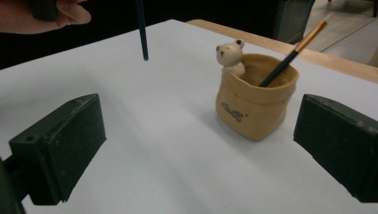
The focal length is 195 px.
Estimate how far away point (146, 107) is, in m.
0.29
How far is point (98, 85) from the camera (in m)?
0.35
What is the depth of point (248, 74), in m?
0.25
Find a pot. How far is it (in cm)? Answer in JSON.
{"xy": [254, 101], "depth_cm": 19.1}
